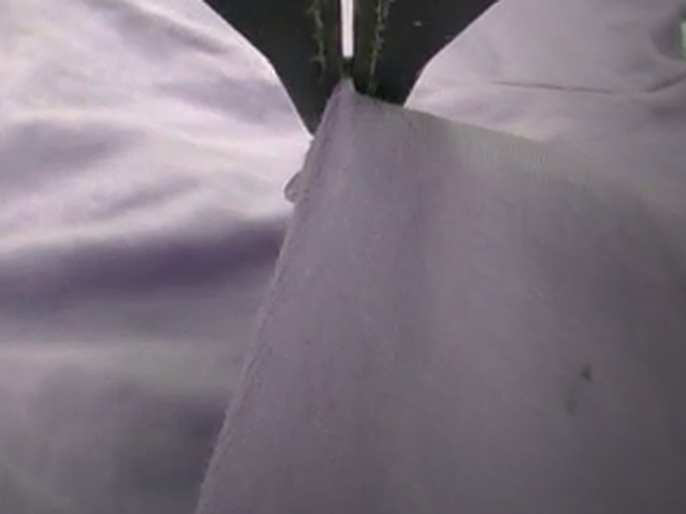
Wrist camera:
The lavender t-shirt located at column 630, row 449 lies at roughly 183 mm from the camera.
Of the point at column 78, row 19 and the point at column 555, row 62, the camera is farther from the point at column 555, row 62.
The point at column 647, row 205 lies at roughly 217 mm from the camera.
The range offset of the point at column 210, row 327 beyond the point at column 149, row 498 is 23 mm.
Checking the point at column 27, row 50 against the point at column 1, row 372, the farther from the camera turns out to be the point at column 27, row 50.
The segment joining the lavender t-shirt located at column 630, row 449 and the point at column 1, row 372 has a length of 119 mm.
